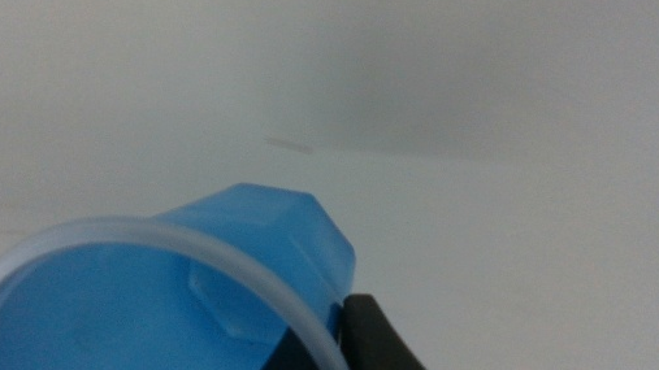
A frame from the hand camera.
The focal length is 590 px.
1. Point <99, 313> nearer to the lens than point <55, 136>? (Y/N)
Y
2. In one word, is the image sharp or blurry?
Blurry
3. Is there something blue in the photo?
Yes, there is.
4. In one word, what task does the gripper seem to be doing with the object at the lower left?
Grasping
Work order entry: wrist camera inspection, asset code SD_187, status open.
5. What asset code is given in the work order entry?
The asset code given is SD_187.
